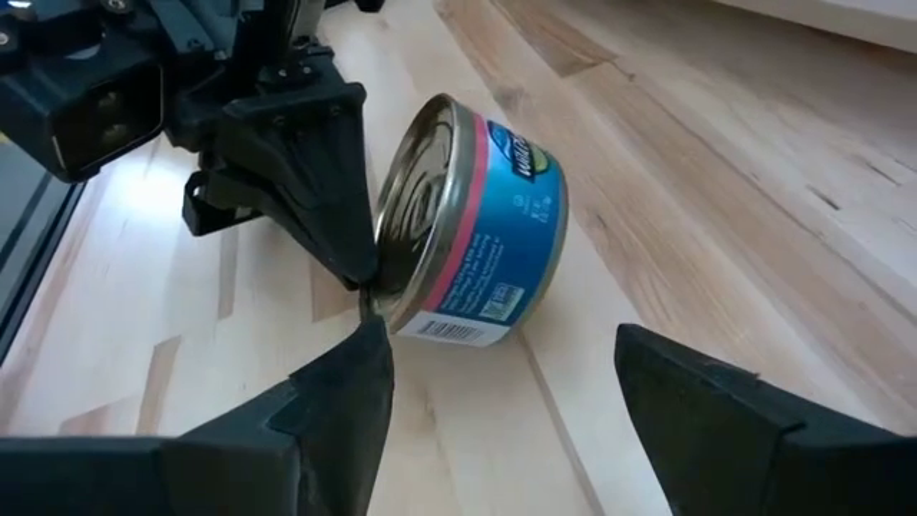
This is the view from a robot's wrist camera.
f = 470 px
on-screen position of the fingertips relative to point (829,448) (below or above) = above
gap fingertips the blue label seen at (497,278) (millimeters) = 31
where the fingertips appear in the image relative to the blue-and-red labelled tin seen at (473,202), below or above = below
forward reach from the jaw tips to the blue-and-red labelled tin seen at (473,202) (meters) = 0.029
